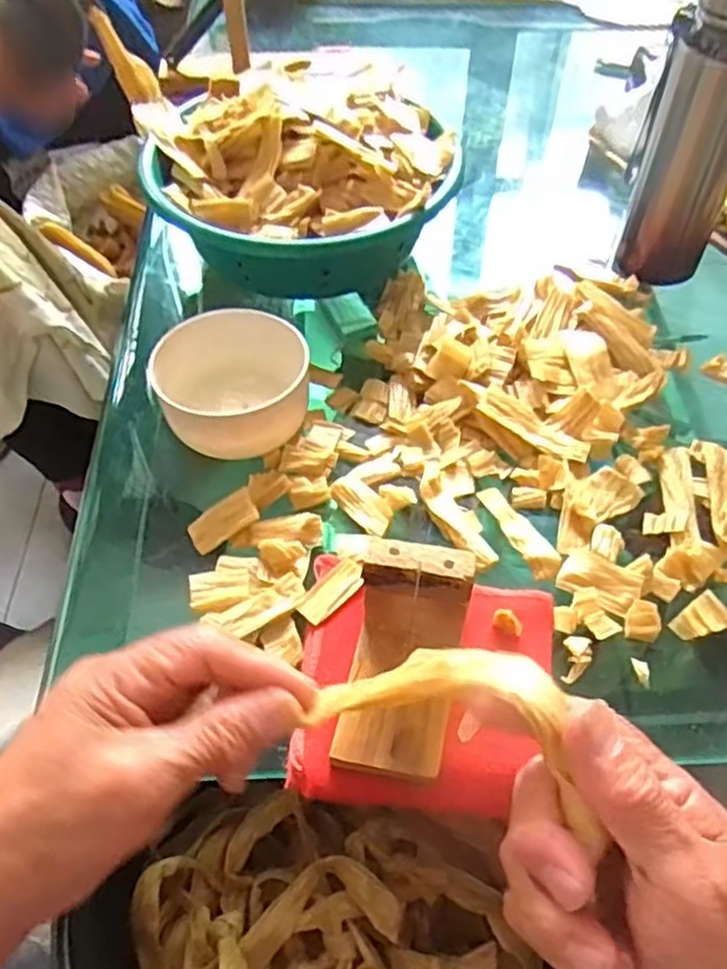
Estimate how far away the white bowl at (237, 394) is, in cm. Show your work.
Opposite edges: (146, 381), (309, 381)
Physical span ≈ 11.4 cm
Apparent span = 309 - 146 = 163 px
Focal length ≈ 720 px
Depth = focal length × physical span / apparent span = 720 × 11.4 / 163 = 50.4 cm
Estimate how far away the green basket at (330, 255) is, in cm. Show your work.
Opposite edges: (140, 181), (460, 185)
Physical span ≈ 27.1 cm
Apparent span = √((460 - 140)² + (185 - 181)²) = 320 px
Depth = focal length × physical span / apparent span = 720 × 27.1 / 320 = 61.0 cm
